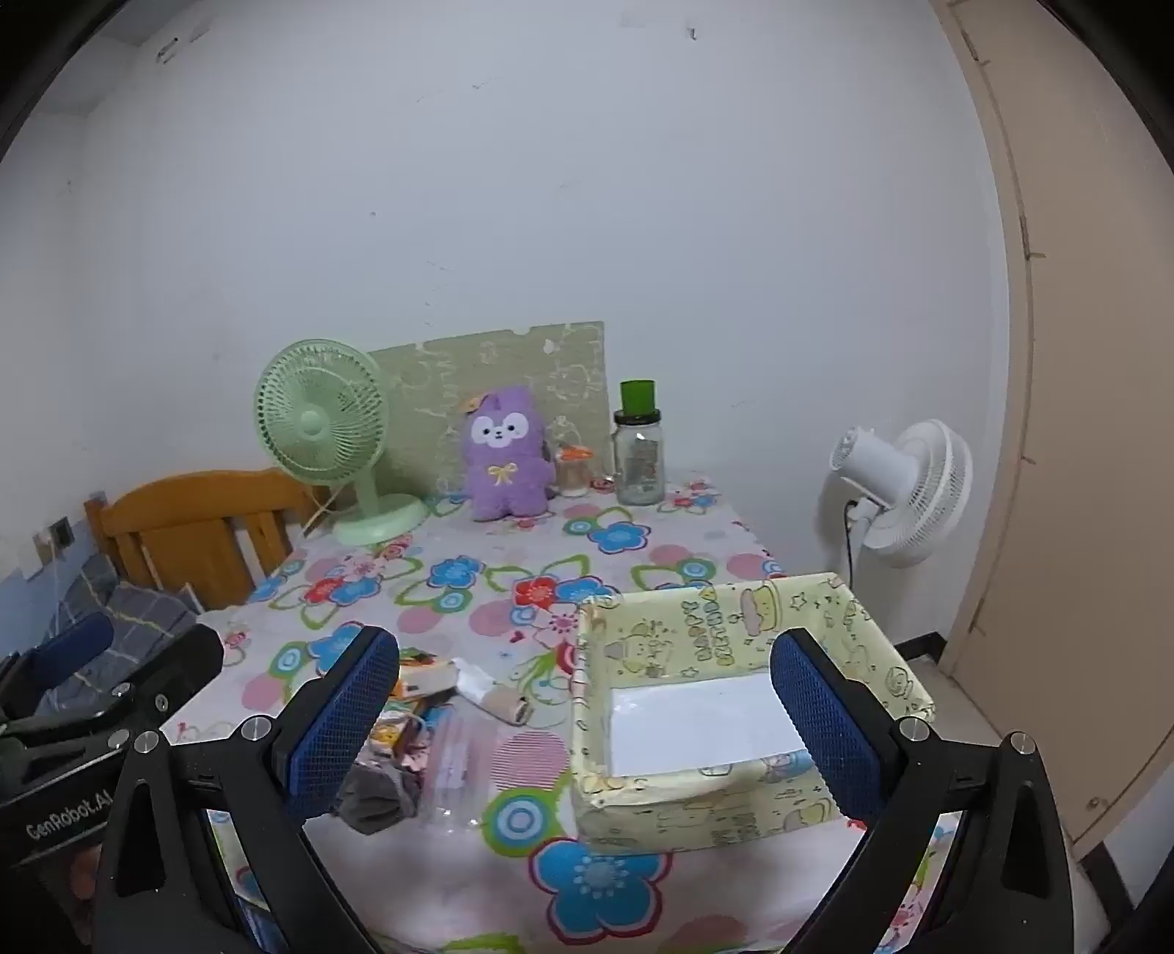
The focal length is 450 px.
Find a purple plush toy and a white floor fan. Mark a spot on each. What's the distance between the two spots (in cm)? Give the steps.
Purple plush toy: at (507, 472), depth ~ 67.9 cm
White floor fan: at (915, 481), depth ~ 64.0 cm
Gap across the image ~ 69.9 cm
Depth gap = 67.9 - 64.0 = 3.9 cm
Straight-line distance = sqrt(gap across the image**2 + depth gap**2) = sqrt(69.9**2 + 3.9**2) = 70.0 cm
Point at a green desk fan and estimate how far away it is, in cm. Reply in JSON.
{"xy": [320, 402], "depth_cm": 52.4}
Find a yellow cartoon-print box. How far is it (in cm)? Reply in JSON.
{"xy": [658, 637], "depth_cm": 31.5}
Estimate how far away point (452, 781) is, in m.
0.257
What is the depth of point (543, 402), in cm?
77.7
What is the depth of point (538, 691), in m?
0.358
